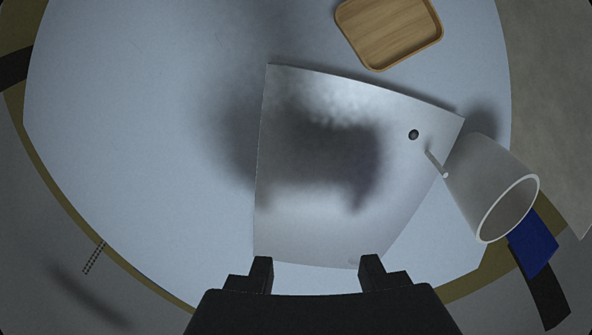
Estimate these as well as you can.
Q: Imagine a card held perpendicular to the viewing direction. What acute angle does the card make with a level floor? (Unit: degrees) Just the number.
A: 33
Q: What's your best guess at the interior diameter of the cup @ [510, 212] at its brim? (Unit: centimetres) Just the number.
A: 7
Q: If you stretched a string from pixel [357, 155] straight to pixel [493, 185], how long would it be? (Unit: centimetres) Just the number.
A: 11
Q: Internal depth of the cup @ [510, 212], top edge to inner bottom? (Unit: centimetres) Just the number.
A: 7
